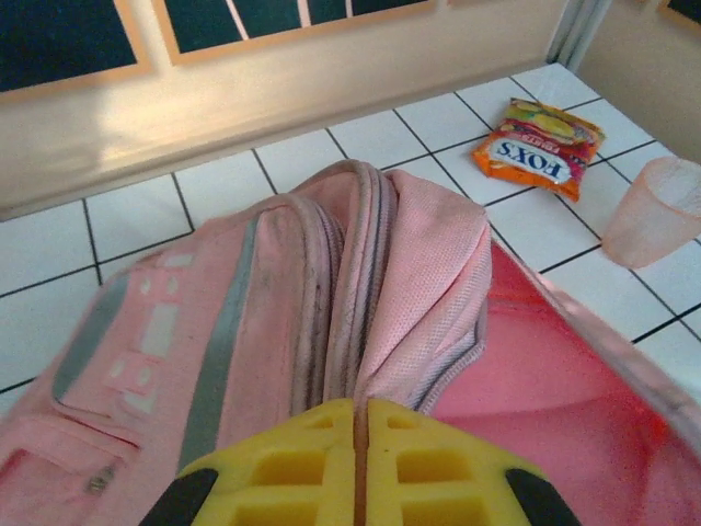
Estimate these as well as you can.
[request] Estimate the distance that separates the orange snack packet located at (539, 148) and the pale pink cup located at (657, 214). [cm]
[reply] approx. 16 cm
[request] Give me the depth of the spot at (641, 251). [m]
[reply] approx. 0.43 m
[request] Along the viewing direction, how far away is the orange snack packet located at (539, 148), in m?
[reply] approx. 0.50 m
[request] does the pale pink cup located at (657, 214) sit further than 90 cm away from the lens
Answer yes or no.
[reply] no
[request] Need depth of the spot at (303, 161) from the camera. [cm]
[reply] approx. 53 cm
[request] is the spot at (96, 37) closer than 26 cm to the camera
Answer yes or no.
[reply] no
